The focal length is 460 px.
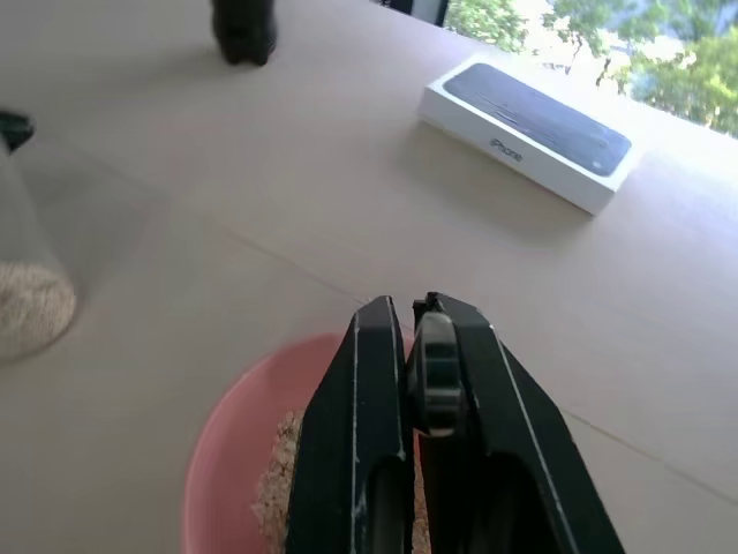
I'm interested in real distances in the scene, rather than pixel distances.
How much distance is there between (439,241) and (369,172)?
0.291ft

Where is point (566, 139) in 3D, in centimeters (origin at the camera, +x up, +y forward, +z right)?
(12.0, 39.5, 17.7)

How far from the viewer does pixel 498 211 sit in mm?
368

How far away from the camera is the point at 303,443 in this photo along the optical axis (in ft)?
0.199

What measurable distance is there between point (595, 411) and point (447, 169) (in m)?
0.222

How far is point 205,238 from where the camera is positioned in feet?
1.028

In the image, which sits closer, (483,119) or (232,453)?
(232,453)

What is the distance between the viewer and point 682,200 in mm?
411

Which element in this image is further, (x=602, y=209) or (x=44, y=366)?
(x=602, y=209)

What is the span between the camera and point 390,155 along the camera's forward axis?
1.299 ft

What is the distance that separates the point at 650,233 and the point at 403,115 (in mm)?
240

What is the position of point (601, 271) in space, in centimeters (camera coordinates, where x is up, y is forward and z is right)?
(0.4, 34.3, 18.0)

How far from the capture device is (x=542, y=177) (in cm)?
38.7

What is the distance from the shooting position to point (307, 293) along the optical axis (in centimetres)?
29.4

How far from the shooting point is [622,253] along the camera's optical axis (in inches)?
14.11

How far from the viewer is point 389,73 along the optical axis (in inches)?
18.97

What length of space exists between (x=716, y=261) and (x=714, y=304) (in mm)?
50

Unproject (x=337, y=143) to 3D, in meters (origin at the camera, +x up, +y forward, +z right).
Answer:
(0.116, 0.398, -0.023)

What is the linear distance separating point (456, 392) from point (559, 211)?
13.93 inches

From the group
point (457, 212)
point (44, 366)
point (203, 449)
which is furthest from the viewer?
point (457, 212)

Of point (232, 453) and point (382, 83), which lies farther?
point (382, 83)

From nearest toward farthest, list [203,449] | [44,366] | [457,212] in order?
1. [203,449]
2. [44,366]
3. [457,212]

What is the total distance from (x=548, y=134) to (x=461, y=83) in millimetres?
95
